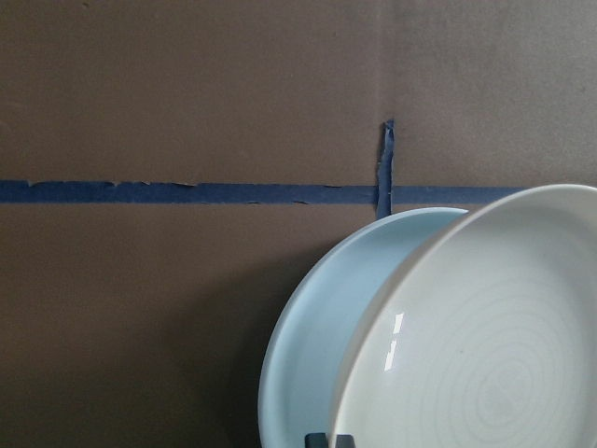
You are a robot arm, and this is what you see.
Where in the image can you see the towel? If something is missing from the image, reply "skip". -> skip
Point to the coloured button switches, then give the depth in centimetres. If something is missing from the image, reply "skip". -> skip
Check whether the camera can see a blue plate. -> Yep.
